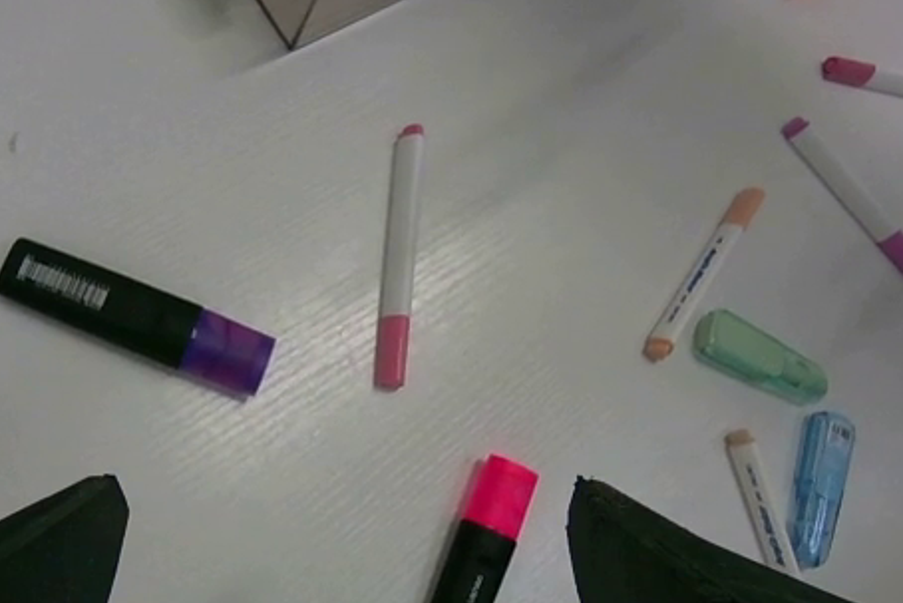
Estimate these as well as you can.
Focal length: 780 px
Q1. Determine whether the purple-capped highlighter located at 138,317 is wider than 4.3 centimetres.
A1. No

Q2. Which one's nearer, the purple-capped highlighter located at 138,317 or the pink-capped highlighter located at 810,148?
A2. The purple-capped highlighter

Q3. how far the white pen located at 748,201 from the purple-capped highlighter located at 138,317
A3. Around 33.2 centimetres

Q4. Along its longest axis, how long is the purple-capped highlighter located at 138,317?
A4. Around 10.3 centimetres

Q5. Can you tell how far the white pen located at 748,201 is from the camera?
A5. Around 42.5 centimetres

